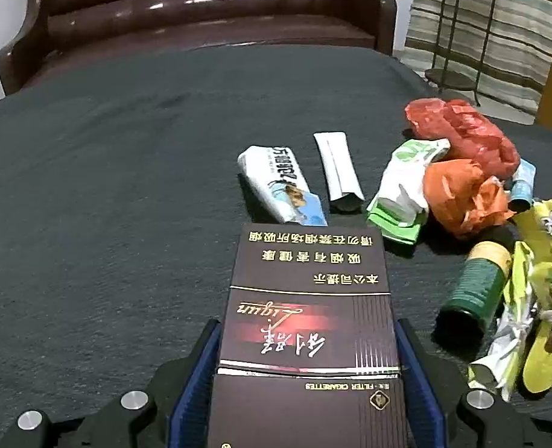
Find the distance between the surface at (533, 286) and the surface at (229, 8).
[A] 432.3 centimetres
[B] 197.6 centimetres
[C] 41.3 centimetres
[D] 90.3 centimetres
[B]
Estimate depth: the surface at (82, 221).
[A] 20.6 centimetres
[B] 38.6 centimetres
[A]
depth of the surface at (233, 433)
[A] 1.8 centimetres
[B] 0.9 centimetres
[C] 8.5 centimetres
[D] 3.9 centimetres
[C]
